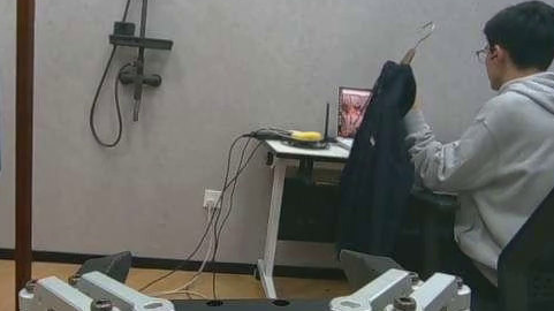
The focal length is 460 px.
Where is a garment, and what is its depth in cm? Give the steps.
Pixel: (377, 179)
Edge pixels: (351, 150), (413, 168)
Apparent size = sqrt((413 - 351)**2 + (168 - 150)**2) = 65 px
True size ~ 18.9 cm
Distance from the camera = focal length * true size / apparent size = 460 * 18.9 / 65 = 133.8 cm
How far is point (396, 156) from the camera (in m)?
1.327
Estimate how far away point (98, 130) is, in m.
2.158
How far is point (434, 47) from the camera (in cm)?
220.3
